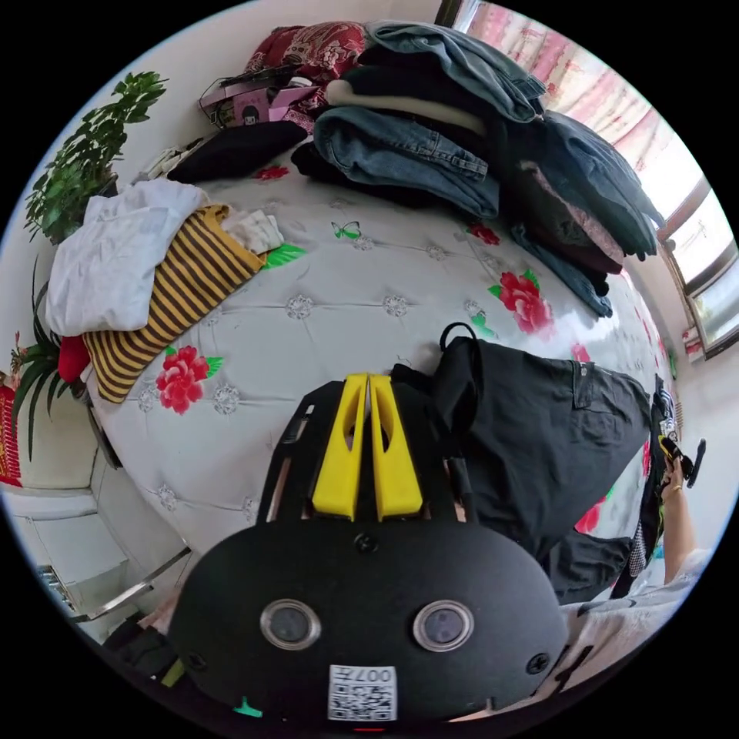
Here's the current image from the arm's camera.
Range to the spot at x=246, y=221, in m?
about 0.244 m
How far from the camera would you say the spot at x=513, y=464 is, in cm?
about 22.9 cm
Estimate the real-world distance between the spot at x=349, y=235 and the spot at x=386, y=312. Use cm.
about 16.0 cm
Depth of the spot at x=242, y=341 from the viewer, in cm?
about 24.5 cm
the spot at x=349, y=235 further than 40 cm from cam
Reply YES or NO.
NO
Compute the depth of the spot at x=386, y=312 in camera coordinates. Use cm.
about 28.6 cm
